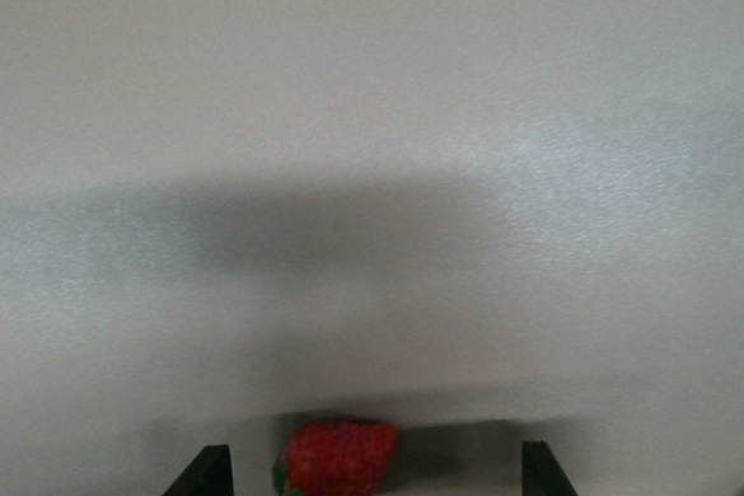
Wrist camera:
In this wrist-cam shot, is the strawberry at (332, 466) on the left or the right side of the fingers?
Left
